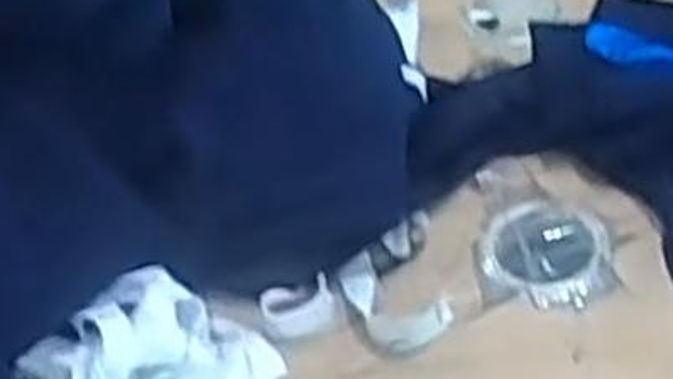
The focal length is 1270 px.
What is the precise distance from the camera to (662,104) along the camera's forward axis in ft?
2.197

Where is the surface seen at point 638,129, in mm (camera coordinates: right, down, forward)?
(162, -32, 671)

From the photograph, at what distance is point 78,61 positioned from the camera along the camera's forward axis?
0.583m

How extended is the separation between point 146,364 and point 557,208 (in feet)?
0.748

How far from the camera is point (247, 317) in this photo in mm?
635

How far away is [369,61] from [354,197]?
80 millimetres

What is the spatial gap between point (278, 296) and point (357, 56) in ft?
0.459

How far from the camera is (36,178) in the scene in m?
0.599

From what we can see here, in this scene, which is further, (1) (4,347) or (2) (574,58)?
(2) (574,58)

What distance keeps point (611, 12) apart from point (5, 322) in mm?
362

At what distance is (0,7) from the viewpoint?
1.871 ft

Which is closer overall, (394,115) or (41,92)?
(41,92)

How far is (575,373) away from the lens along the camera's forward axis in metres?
0.600

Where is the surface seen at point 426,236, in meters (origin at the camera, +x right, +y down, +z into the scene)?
(0.048, 0.025, 0.673)

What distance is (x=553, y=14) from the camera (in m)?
0.773

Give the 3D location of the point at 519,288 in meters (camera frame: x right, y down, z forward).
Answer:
(0.093, 0.050, 0.640)

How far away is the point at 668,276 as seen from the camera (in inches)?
24.81

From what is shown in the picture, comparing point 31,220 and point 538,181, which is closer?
point 31,220

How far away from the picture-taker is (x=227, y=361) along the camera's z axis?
0.605 meters

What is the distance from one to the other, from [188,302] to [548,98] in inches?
8.81

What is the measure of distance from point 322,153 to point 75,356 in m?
0.157
